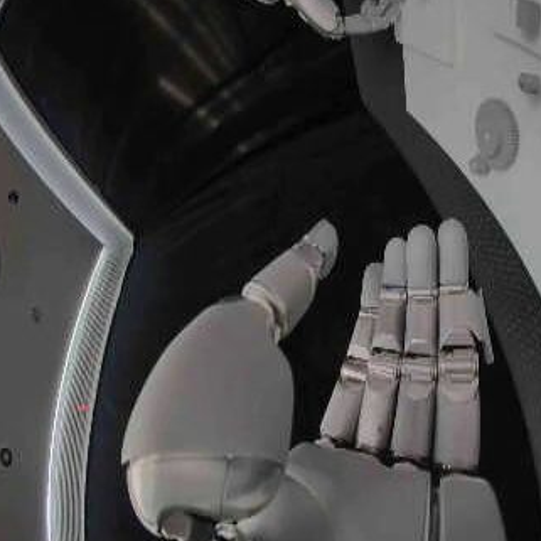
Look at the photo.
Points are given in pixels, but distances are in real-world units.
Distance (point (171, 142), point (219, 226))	0.58 m
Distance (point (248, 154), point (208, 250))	0.62 m
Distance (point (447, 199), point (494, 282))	0.15 m
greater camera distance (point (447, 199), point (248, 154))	Point (248, 154)
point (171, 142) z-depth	1.36 m
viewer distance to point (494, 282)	0.22 m
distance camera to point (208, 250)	1.28 m
